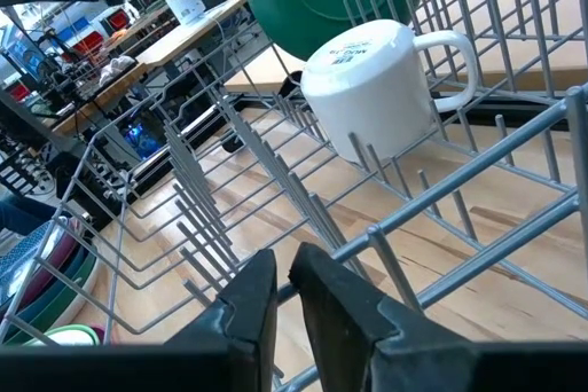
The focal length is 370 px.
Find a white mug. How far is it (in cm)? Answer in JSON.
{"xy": [362, 81], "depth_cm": 28.9}
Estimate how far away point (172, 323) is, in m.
0.377
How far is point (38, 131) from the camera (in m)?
0.657
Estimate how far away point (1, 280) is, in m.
0.597
